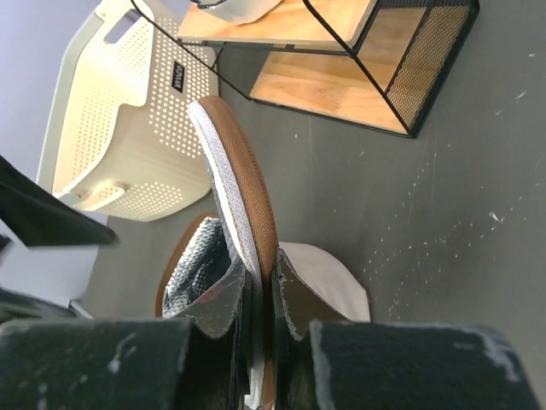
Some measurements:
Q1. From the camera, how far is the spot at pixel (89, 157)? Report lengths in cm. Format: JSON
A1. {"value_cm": 65.6}

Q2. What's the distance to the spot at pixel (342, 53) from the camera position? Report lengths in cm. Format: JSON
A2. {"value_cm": 26.2}

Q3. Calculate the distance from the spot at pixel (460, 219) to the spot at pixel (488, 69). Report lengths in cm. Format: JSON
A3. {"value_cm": 16.2}

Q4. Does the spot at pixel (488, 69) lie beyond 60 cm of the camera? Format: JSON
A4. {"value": false}

